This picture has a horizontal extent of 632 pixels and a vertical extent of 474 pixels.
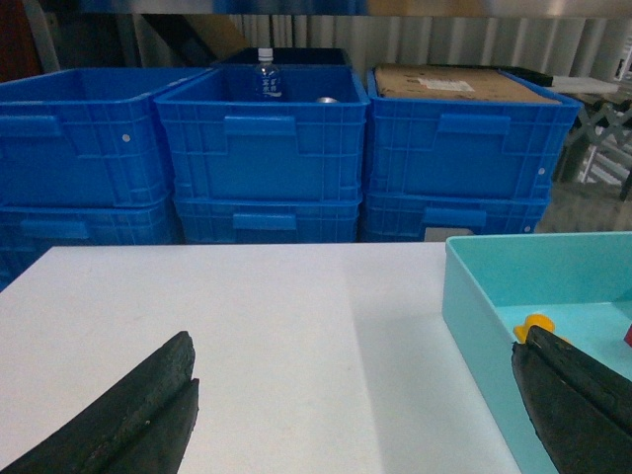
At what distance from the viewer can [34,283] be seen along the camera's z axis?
54.6cm

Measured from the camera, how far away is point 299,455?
0.337m

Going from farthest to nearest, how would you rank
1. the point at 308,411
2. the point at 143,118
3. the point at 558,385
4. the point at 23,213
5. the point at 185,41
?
the point at 185,41
the point at 23,213
the point at 143,118
the point at 308,411
the point at 558,385

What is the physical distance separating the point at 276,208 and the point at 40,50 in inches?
28.41

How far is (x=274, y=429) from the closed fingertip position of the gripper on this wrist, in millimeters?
297

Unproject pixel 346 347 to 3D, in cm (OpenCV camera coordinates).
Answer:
(2.1, 10.7, 44.8)

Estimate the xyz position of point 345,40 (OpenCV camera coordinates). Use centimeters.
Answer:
(8.4, -99.7, 189.6)

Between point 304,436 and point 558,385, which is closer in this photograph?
point 558,385

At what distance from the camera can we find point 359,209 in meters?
0.736

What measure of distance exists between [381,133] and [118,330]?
0.464 metres

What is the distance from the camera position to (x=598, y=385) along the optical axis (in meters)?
0.075

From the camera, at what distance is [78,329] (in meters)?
0.471

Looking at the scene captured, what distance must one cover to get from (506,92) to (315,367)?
0.622 metres

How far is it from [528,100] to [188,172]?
0.576 meters

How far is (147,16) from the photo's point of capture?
123.8 centimetres

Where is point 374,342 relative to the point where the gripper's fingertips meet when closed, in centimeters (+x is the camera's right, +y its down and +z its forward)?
(4.5, 8.1, 35.6)

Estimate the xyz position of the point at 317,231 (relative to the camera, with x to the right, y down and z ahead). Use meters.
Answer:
(-0.017, -0.032, 0.683)

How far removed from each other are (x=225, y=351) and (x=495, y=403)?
27.6cm

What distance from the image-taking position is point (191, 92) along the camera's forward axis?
693 mm

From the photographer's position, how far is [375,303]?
1.689ft

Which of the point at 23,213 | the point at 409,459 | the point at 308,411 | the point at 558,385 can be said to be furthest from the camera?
the point at 23,213

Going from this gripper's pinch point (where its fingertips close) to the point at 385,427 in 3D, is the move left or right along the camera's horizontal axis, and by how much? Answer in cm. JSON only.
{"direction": "right", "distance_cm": 4.3}

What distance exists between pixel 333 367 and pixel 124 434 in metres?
0.364

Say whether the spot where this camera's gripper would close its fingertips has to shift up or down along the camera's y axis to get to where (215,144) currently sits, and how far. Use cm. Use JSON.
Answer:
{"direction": "up", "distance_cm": 18.3}

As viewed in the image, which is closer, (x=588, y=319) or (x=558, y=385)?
(x=558, y=385)

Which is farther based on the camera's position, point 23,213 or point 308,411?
point 23,213

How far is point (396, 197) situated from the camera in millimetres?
684
